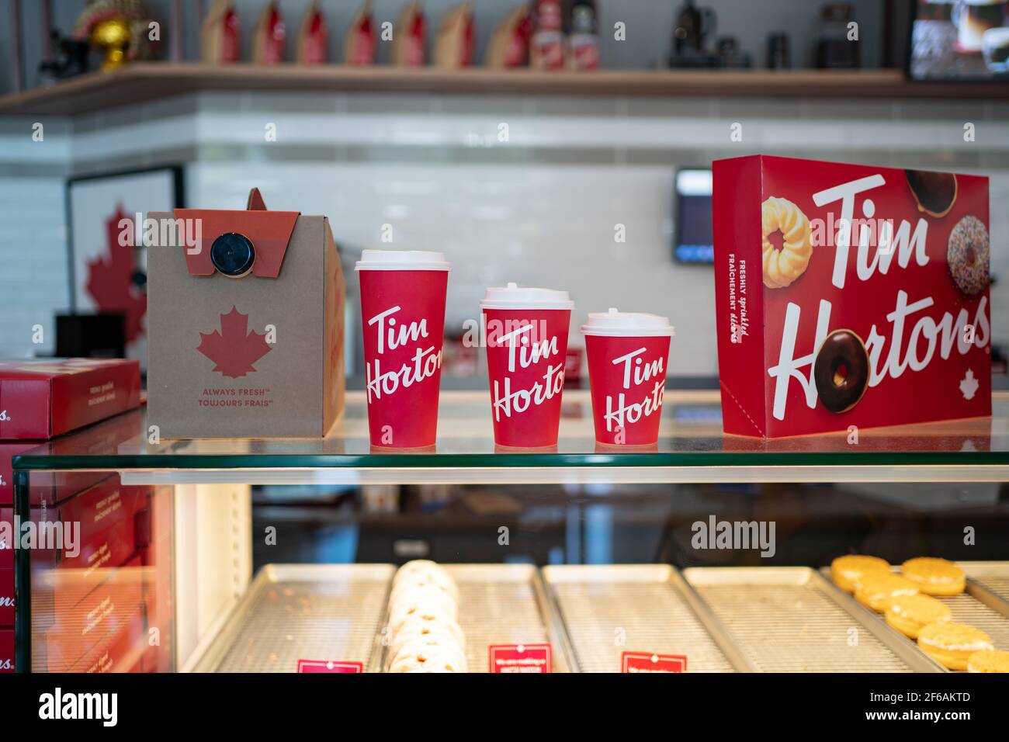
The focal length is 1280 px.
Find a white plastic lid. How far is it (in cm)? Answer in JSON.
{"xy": [402, 261], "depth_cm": 122.3}
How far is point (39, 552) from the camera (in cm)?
121.3
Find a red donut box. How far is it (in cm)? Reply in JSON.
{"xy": [851, 287], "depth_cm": 133.9}
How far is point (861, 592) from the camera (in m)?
1.740
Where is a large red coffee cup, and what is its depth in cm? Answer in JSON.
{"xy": [403, 343], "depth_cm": 123.6}
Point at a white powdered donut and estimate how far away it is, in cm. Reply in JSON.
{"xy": [429, 659], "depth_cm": 151.1}
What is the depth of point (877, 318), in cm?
135.5
